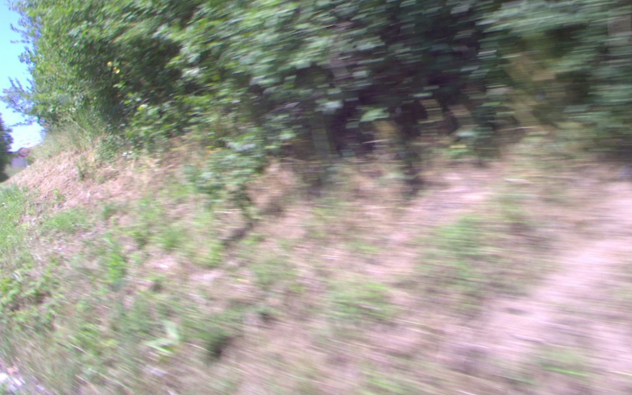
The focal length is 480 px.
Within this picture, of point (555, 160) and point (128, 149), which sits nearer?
point (555, 160)

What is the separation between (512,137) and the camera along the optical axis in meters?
3.21

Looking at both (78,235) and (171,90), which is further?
(171,90)

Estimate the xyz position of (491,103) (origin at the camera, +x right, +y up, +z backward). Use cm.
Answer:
(120, 62, -315)

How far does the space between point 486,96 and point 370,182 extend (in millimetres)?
1054

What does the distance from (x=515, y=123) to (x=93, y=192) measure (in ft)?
20.1

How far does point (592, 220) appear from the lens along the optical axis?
7.63 feet

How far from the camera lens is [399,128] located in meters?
3.86

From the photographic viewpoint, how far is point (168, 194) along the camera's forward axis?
17.3 ft

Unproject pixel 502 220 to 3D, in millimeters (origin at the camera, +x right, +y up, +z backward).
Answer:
(1025, -123, -2558)

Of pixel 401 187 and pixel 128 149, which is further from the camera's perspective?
pixel 128 149

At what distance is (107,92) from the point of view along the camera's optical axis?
8391mm

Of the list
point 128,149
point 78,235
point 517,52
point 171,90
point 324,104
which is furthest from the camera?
point 128,149

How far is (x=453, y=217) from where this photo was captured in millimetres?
2882

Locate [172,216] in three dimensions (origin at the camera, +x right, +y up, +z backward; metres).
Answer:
(-1.37, -0.17, -4.80)

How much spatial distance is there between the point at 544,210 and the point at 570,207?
0.18 m

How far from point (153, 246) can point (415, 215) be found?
2479 millimetres

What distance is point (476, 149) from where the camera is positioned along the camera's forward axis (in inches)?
131

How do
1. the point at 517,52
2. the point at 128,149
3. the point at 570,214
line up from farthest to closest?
the point at 128,149 → the point at 517,52 → the point at 570,214

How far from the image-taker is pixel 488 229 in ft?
8.35

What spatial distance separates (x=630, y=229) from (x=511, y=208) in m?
0.57

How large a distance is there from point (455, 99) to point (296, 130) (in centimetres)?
143

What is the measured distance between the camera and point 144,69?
7066 mm
